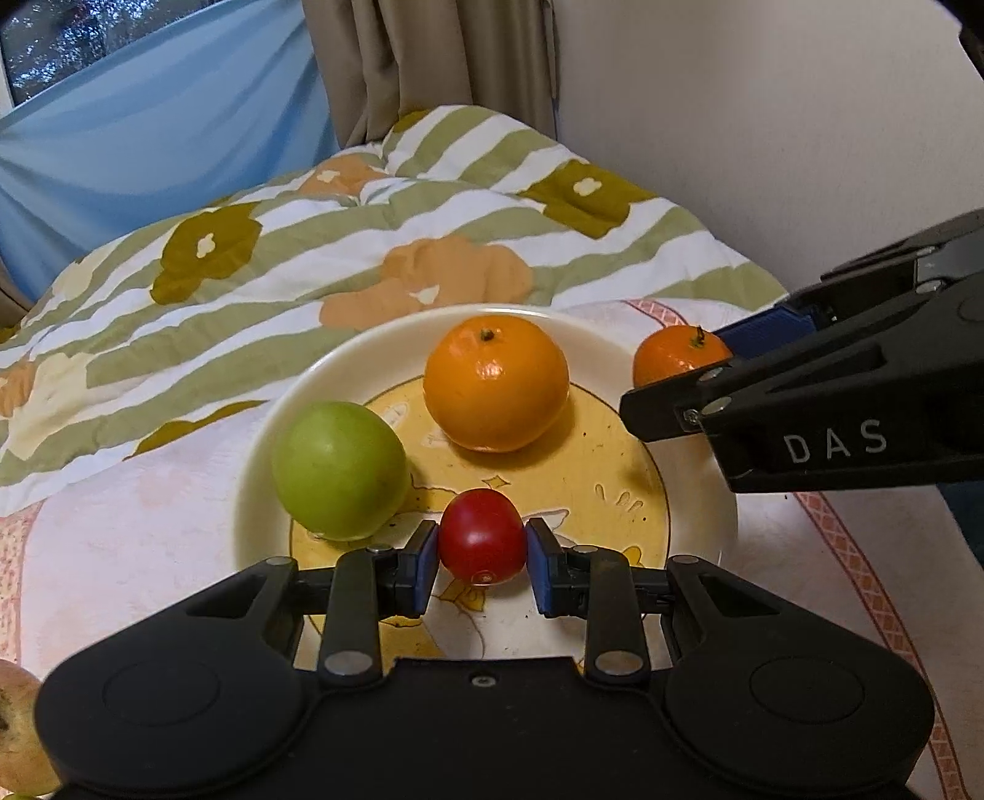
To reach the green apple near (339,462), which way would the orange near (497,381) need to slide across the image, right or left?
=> Left
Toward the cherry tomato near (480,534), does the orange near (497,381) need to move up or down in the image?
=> Down
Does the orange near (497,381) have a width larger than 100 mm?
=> No
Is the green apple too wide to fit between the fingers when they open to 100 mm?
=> No
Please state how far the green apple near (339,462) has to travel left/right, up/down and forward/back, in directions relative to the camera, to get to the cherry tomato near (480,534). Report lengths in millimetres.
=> Right: 49 mm / down: 21 mm / back: 17 mm
